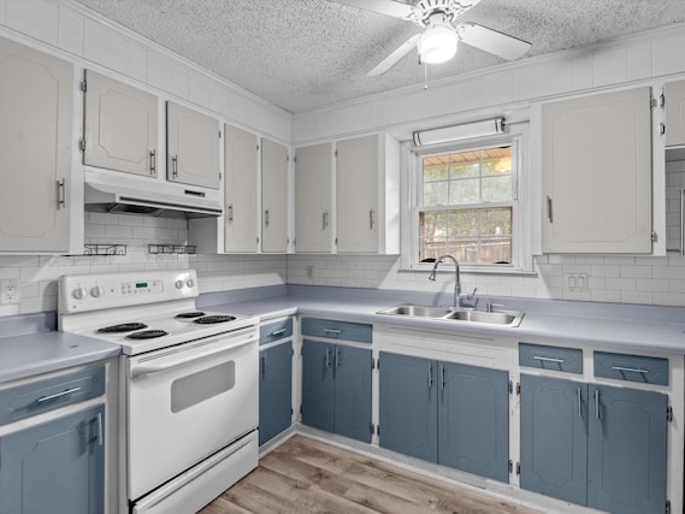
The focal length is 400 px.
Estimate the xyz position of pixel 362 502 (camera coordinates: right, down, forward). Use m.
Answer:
(0.11, 1.33, 2.14)

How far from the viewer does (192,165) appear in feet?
8.30

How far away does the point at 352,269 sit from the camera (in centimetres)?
343

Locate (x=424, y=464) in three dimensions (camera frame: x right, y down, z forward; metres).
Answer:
(0.51, 1.28, 2.43)

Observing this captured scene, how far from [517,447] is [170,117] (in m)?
2.75

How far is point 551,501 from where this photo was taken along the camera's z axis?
205 centimetres

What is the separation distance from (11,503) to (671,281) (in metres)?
3.34

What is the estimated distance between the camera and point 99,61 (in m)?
2.06

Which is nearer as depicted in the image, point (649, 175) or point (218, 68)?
point (649, 175)

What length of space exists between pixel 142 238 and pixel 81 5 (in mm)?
1277

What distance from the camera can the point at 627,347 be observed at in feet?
5.97

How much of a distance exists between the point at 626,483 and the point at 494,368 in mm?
757

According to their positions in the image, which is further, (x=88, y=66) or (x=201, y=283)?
(x=201, y=283)

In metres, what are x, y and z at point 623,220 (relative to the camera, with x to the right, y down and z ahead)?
(1.55, -0.20, 2.16)

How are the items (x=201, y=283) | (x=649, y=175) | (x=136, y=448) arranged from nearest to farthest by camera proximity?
(x=136, y=448), (x=649, y=175), (x=201, y=283)

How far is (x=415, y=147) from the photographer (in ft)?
10.5

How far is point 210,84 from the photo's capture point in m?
2.70

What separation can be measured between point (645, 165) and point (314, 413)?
2.54 m

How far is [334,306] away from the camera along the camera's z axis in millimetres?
2950

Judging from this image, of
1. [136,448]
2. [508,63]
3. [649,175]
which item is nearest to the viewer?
[136,448]

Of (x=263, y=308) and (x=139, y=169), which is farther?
(x=263, y=308)

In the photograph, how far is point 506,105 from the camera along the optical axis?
2.56 m

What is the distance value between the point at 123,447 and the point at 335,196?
84.4 inches
